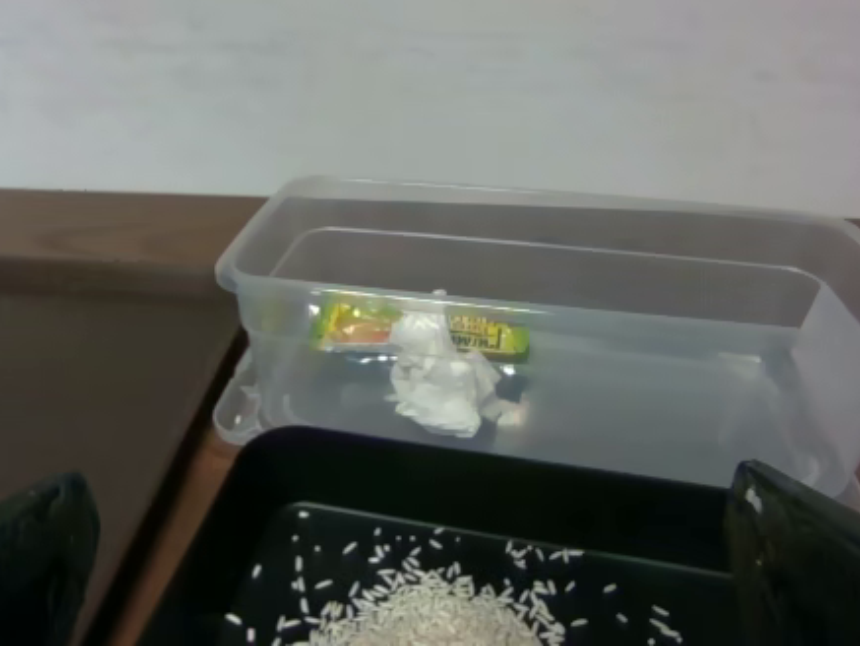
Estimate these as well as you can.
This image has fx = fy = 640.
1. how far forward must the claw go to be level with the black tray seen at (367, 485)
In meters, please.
0.153 m
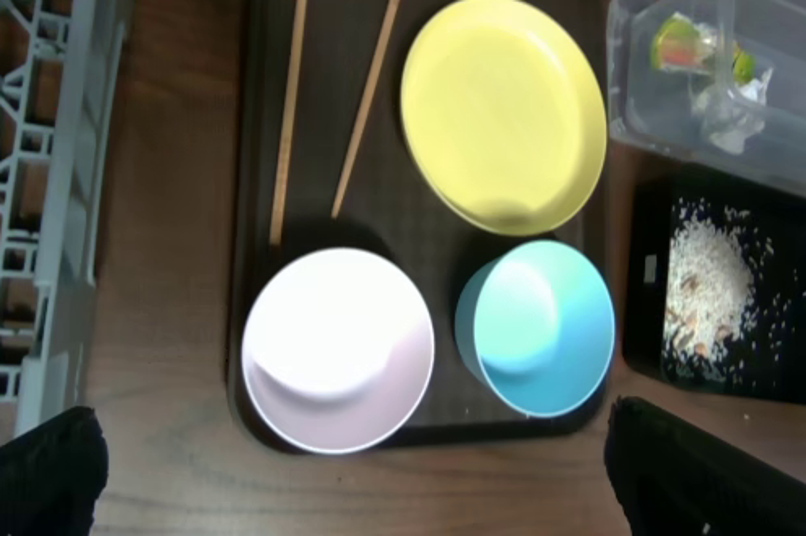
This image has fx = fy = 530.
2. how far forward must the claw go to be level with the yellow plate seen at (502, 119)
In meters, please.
0.347 m
